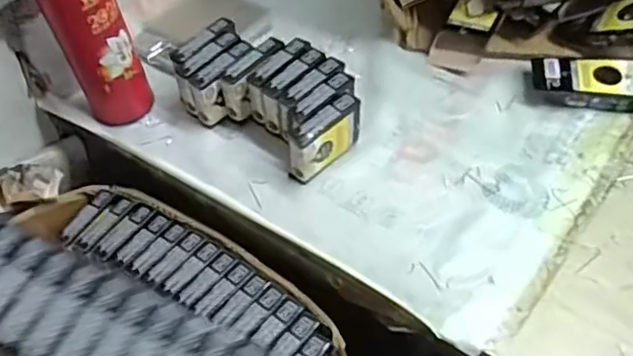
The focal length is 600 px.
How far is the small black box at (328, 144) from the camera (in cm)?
54.1
